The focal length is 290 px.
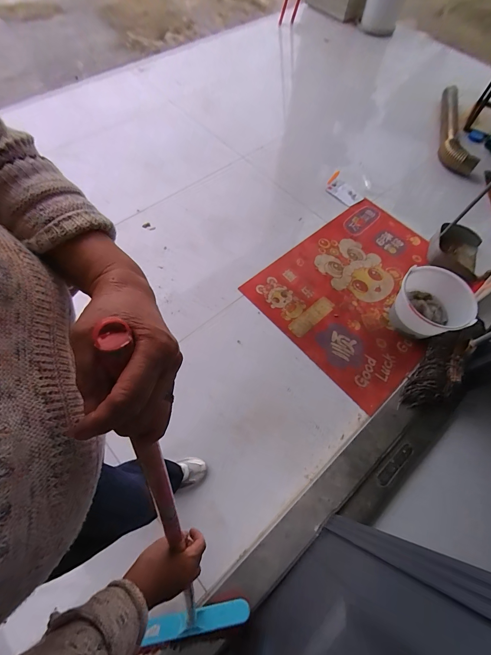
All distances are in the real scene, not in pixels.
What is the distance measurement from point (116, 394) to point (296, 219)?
1.664 meters

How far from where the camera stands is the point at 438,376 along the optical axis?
1147 mm

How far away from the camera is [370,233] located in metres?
1.634

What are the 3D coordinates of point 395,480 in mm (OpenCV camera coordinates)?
(550, 562, 1058)

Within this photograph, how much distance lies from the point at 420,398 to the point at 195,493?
92.5cm

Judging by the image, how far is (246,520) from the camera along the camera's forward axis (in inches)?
38.52

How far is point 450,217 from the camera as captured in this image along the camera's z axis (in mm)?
2188

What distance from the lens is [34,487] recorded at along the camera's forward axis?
6.53 inches

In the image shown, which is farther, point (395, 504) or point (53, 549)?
point (395, 504)

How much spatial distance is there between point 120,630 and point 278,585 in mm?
765

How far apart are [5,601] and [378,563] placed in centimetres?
71.0

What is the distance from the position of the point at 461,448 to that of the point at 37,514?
148.5 cm

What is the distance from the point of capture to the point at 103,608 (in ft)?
0.967

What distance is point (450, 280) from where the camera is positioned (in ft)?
4.164

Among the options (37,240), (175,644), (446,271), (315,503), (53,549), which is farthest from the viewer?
(446,271)

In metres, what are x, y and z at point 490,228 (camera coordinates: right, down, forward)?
(1.328, -0.532, 1.641)

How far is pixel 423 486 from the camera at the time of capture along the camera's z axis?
126.1 cm

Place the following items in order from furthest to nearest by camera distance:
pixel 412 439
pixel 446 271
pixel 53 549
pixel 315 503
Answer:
pixel 446 271 > pixel 412 439 > pixel 315 503 > pixel 53 549

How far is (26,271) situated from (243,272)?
1.290m

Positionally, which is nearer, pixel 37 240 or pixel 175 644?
pixel 37 240

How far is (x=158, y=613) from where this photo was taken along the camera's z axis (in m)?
0.759

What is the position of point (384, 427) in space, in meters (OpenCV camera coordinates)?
(0.526, 0.381, 1.103)

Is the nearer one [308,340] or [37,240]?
[37,240]
